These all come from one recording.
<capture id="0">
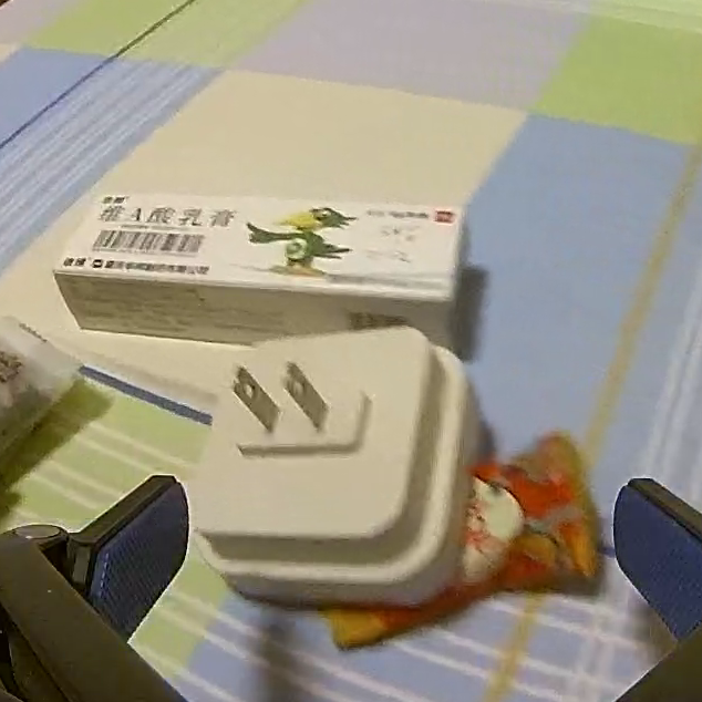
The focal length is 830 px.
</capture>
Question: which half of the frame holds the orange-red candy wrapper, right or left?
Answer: right

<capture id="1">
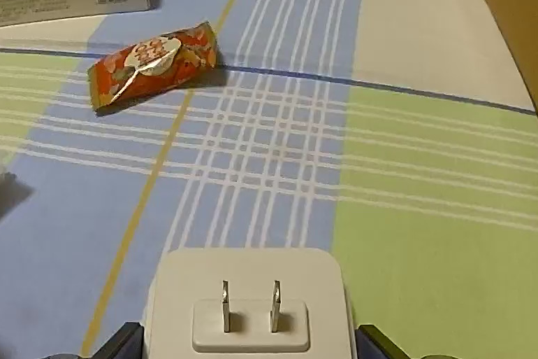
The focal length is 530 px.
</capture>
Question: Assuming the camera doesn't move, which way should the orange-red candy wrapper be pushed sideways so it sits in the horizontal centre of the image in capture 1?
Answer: right

